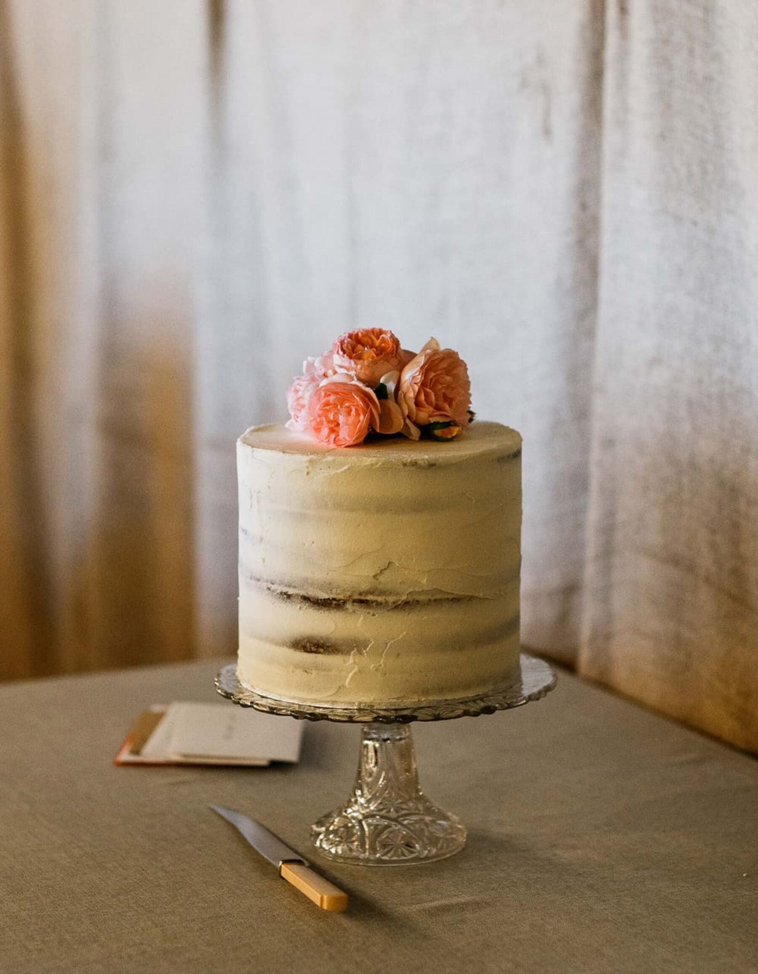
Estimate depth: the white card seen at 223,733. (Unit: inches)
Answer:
61.4 in from the camera.
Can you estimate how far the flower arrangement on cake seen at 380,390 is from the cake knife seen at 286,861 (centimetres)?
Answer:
It's about 32.1 cm.
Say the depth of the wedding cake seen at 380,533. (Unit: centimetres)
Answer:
It's about 125.9 cm away.
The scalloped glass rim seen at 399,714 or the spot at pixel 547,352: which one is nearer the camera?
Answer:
The scalloped glass rim seen at 399,714, it seems.
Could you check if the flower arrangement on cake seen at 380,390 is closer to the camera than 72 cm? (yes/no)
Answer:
no
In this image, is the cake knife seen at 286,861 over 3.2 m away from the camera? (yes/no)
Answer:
no
